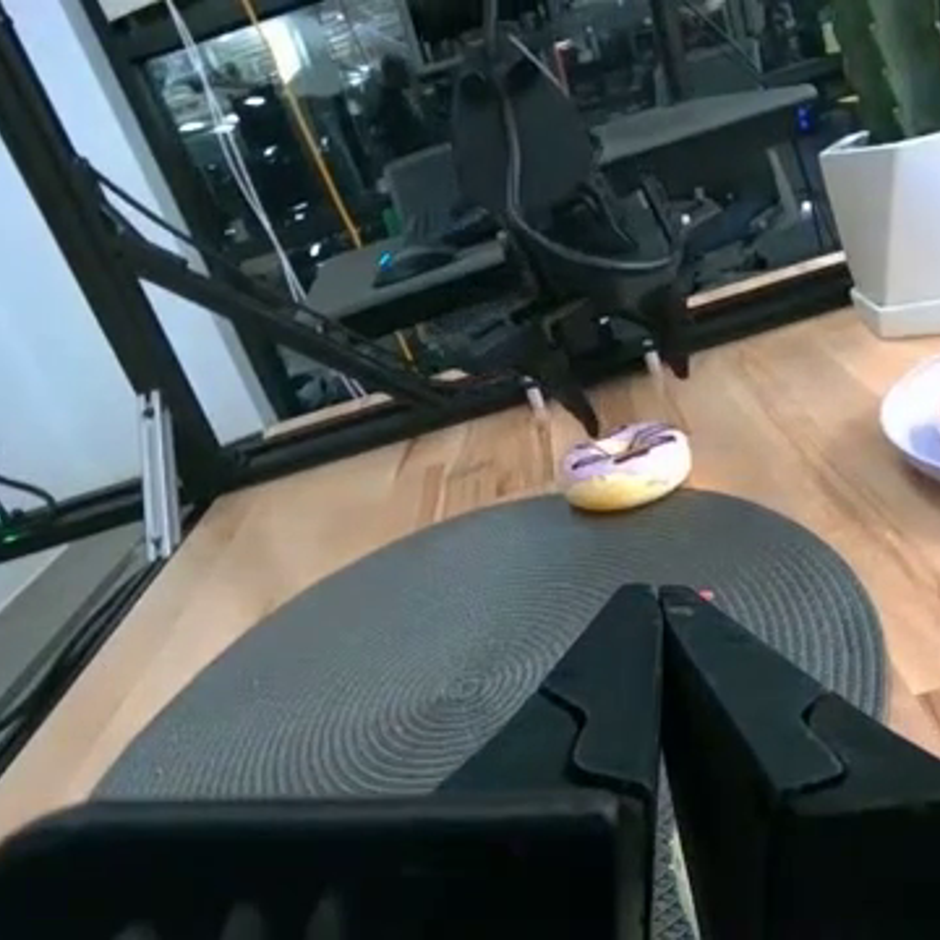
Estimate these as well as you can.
Prompt: After spinning the image a full circle, would the white-purple sprinkled donut lie left or right of centre?
Response: Right

Prompt: If the photo were mistakenly rotated 180 degrees and then flipped top-to-bottom, which side of centre would the white-purple sprinkled donut be on, right or left?
Response: Left

